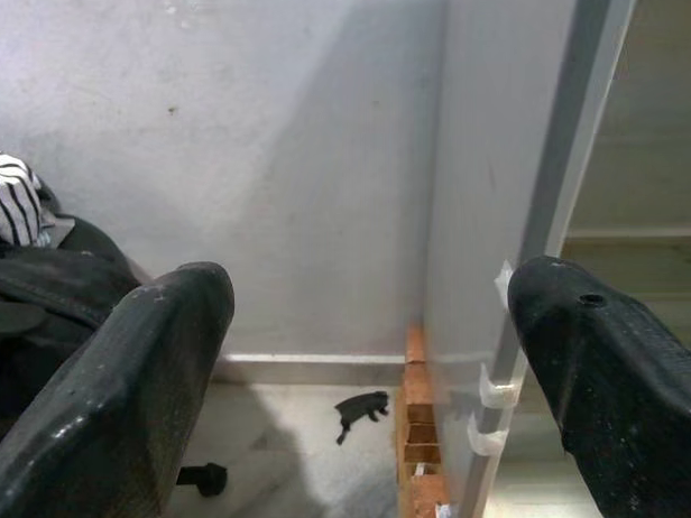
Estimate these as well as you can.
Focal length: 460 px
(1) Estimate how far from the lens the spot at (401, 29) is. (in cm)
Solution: 64.6 cm
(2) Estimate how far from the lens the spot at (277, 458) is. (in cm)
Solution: 93.2 cm
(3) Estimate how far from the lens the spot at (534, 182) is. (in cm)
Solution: 28.6 cm
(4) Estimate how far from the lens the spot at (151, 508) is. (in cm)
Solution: 6.9 cm
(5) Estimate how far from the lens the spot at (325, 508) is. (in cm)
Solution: 84.8 cm
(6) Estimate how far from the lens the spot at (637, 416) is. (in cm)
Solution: 6.2 cm
